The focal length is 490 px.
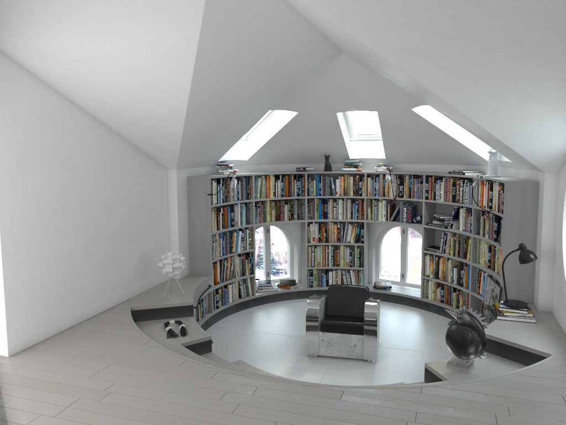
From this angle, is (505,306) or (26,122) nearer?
(26,122)

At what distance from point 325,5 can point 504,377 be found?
119 inches

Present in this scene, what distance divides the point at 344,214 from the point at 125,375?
4.88 m

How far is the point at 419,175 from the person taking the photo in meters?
7.57

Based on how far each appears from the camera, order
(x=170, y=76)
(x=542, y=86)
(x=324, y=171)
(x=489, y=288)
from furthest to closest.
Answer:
(x=324, y=171) → (x=489, y=288) → (x=170, y=76) → (x=542, y=86)

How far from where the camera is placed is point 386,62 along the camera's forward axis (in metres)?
3.78

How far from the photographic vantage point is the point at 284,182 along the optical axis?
7711 mm

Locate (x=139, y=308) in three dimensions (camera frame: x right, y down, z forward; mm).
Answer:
(-1606, 1234, 5465)

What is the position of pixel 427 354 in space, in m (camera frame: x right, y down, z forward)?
(1.71, 1.85, 5.79)

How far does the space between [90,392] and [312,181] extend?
4955 millimetres

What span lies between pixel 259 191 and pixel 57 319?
3.56m

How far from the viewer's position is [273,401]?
11.2ft

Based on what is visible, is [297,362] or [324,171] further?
[324,171]

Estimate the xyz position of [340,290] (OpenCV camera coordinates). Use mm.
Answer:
(724, 1157, 6139)

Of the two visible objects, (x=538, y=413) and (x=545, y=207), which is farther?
(x=545, y=207)

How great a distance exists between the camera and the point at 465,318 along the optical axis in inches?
164

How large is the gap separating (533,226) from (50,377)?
496cm

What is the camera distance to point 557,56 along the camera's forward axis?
3220 mm

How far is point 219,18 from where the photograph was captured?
11.2 feet

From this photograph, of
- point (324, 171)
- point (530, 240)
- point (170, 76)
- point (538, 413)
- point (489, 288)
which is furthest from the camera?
point (324, 171)

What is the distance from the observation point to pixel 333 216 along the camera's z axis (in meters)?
8.00

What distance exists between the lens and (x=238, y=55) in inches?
164

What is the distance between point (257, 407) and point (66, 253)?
257 centimetres
